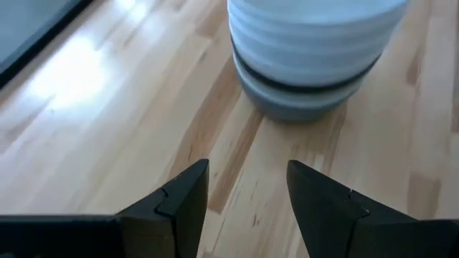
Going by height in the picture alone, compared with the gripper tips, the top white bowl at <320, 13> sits higher.
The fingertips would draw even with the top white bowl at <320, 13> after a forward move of 8 cm.
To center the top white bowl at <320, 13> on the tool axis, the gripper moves 5 cm to the right and 8 cm up.
